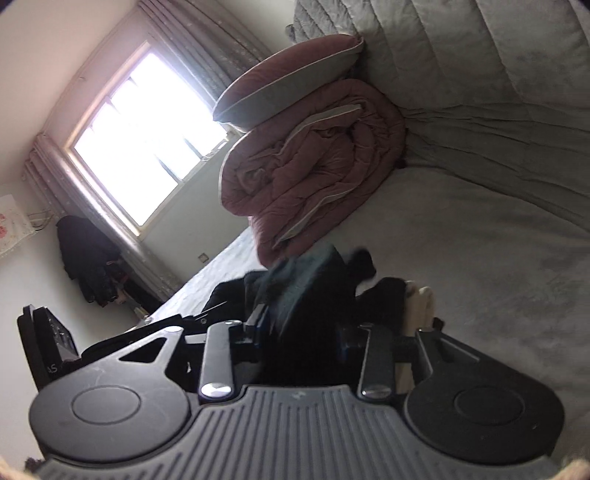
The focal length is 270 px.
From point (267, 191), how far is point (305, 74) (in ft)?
0.996

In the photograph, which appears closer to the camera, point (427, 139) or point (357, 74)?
point (427, 139)

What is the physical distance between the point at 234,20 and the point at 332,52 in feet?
6.216

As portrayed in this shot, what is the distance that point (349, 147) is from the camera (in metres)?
0.631

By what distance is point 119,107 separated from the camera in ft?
6.584

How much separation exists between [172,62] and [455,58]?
7.690 feet

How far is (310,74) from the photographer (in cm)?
54.1

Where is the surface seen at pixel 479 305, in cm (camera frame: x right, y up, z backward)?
(19.4, -6.4, -24.0)

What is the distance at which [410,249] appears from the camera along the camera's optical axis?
0.395 m

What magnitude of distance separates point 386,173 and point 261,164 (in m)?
0.310

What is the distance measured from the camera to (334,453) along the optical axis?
0.126ft

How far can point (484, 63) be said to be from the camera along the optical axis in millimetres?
237

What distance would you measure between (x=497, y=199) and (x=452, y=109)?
0.200 metres

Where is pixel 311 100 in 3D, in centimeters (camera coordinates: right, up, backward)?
(3.6, 34.7, -59.8)

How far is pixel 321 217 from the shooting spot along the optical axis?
0.664 meters

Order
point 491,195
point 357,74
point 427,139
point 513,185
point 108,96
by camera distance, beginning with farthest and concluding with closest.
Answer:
point 108,96, point 357,74, point 427,139, point 491,195, point 513,185

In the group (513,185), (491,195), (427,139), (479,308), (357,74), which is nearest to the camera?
(479,308)

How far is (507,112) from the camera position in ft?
0.855

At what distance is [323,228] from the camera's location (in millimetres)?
666

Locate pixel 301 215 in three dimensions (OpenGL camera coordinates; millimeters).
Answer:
(11, 71, -658)

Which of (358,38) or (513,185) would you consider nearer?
(513,185)

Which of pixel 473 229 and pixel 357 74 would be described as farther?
pixel 357 74

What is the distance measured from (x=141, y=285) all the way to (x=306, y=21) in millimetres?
2607
